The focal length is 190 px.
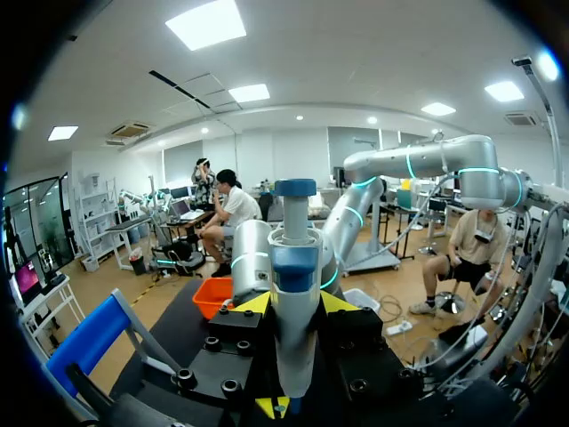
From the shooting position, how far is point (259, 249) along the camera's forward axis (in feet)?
1.140

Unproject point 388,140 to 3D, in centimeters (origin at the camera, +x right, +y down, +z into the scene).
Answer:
(299.9, -258.7, 502.9)

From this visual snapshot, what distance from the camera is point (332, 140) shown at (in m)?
4.994

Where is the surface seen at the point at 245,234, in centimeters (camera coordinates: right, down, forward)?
(-9.9, 2.4, 38.1)

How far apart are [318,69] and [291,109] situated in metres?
1.529

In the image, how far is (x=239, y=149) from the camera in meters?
4.928

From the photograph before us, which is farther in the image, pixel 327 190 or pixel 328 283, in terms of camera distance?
pixel 327 190

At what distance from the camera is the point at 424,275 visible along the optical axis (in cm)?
130.1

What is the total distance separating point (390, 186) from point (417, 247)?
2.910m

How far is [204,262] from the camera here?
1.619 m

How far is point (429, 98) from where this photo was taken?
219.9 centimetres

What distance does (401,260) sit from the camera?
7.673 feet

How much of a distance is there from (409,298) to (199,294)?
6.138ft

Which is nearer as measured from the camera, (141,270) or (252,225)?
(252,225)

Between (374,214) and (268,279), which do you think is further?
(374,214)

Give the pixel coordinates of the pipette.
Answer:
(293,285)

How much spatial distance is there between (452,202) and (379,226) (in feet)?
5.261

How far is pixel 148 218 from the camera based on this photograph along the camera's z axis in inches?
95.60
